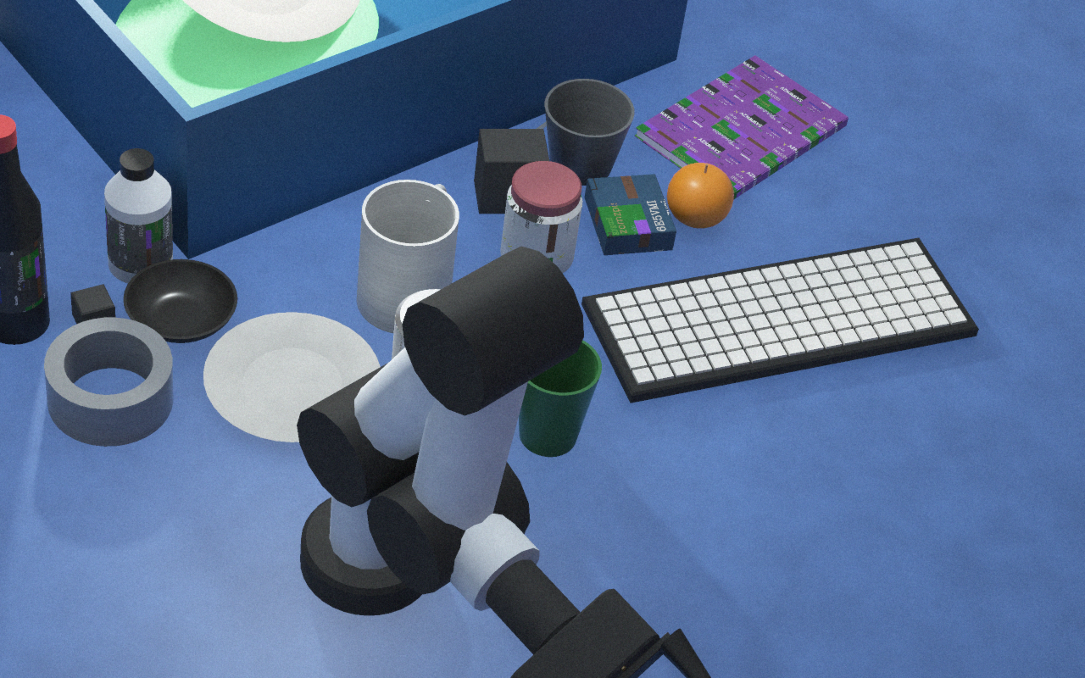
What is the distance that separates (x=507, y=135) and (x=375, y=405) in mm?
562

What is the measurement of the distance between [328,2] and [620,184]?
363 mm

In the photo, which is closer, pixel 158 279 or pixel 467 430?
pixel 467 430

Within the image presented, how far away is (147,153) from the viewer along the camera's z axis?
1.96 metres

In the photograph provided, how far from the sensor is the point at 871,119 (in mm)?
2308

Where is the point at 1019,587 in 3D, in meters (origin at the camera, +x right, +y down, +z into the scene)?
(0.411, 0.215, 1.885)

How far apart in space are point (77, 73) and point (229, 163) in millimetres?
211

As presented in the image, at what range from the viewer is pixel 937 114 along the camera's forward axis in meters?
2.33

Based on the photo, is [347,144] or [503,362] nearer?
[503,362]

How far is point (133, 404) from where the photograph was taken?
1.86 metres

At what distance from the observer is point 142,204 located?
1.96 m

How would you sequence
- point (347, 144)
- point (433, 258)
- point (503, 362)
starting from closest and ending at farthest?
point (503, 362)
point (433, 258)
point (347, 144)

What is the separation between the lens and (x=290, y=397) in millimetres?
1944

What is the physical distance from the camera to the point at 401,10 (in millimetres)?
2348

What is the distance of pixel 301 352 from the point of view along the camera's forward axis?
1.98m

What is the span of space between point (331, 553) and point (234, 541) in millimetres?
95

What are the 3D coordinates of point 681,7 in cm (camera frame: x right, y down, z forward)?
(14.5, -34.7, 228.7)
